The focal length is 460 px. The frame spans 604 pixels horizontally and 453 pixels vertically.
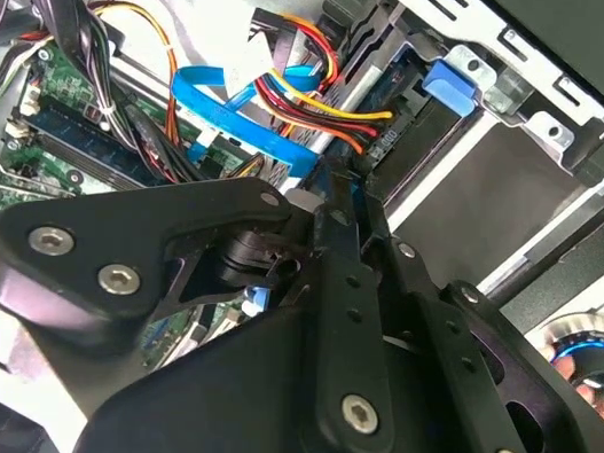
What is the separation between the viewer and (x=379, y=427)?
0.063 metres

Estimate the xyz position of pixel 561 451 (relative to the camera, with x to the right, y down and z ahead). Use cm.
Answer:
(4.9, 4.2, 8.4)

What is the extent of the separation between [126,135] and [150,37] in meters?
0.079

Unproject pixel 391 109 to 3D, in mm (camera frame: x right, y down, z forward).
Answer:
(29, -38, 146)

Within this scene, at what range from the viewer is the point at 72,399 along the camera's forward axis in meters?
0.063

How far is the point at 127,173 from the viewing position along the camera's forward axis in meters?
0.290

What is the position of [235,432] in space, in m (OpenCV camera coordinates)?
(-0.009, 0.028, 0.061)

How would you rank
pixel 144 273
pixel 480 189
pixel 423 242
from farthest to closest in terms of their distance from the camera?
1. pixel 423 242
2. pixel 480 189
3. pixel 144 273

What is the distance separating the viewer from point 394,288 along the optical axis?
0.365 ft

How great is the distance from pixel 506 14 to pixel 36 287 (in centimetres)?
12.2

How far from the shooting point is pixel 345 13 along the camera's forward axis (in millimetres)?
117

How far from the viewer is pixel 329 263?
93 mm

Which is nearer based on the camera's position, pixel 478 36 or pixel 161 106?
pixel 478 36

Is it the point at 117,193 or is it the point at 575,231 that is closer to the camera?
the point at 117,193

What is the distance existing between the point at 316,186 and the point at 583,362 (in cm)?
34.7

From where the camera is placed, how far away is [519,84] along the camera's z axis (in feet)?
0.470

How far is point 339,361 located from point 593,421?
57 millimetres

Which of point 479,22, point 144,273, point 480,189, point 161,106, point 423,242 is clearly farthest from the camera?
point 161,106

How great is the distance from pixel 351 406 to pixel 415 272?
0.195ft

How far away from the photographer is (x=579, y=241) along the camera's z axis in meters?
0.148

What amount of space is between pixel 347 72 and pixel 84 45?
0.120 m

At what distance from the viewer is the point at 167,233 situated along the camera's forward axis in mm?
84
